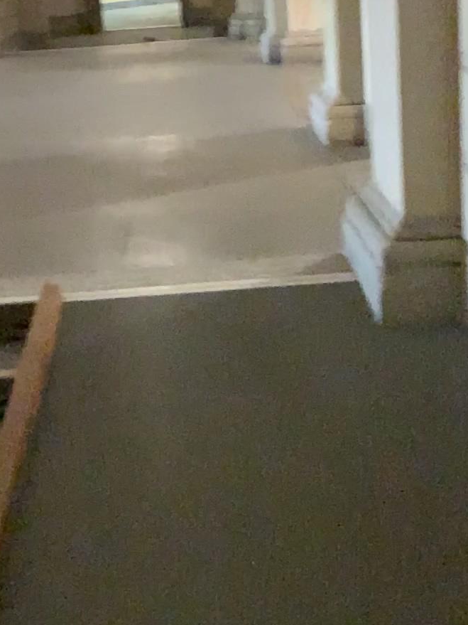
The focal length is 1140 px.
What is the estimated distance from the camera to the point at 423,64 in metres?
3.28

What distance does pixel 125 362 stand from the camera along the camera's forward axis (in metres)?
3.32

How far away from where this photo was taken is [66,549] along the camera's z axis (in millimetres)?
2498

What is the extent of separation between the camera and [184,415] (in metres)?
3.02

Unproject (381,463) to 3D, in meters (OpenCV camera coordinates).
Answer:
(0.35, 0.35, 2.75)

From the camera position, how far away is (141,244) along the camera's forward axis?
4.29 metres

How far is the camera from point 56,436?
9.65 feet

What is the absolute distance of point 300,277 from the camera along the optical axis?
12.6 feet

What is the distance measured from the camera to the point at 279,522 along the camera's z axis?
8.40 ft

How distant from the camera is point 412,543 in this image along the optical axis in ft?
8.03
